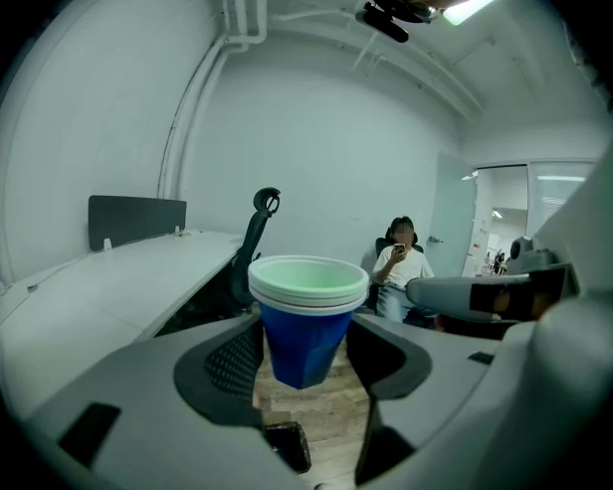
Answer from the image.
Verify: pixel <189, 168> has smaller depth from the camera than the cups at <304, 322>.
No.
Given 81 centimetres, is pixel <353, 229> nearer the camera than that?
No.
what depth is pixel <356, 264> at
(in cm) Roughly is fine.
Estimated at 172 centimetres.
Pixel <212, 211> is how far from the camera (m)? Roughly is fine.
It's roughly 1.24 metres from the lens.
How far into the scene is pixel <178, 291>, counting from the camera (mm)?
It's roughly 338 millimetres from the lens.
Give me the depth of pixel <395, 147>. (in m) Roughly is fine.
Roughly 1.47 metres from the viewpoint.
